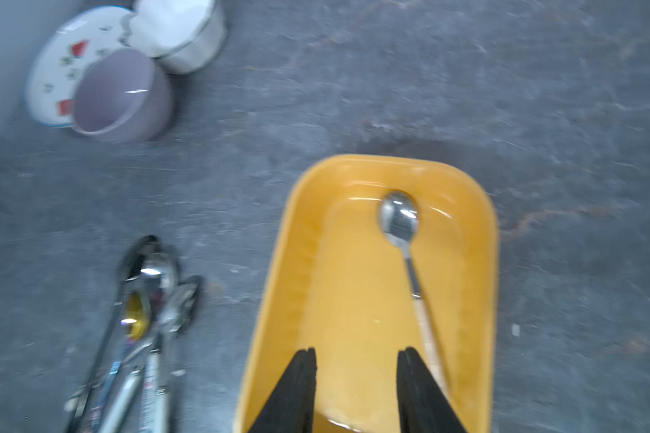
Would the spoon located at <398, 219> remain out ahead of the end effector after it moves 70 mm forward? Answer yes or no. -> Yes
For the spoon located at <398, 219>, what's the left/right correction for the gripper? No need to be exact. -> Around 39 mm to the right.
